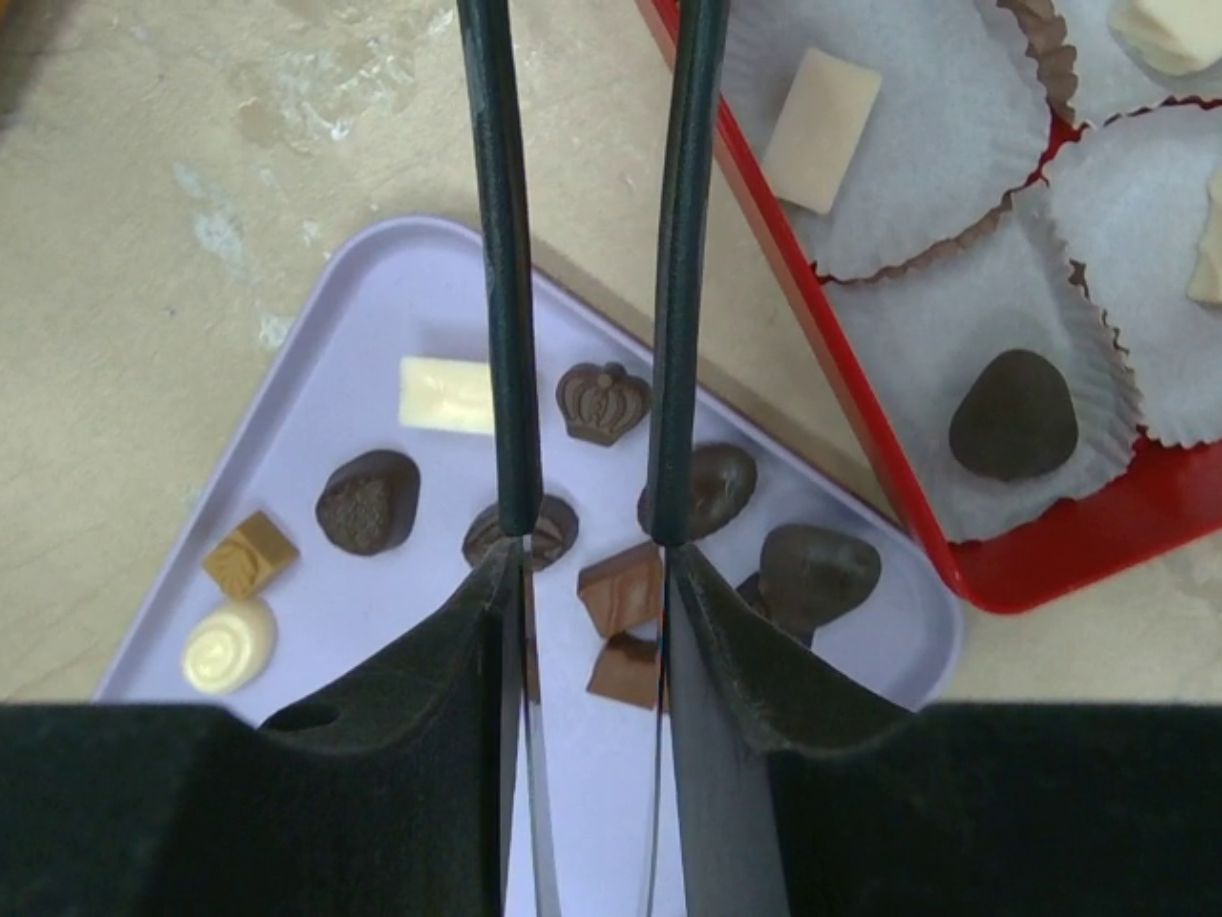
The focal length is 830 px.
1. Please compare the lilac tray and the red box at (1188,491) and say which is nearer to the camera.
the red box
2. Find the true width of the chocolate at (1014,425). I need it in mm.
31 millimetres
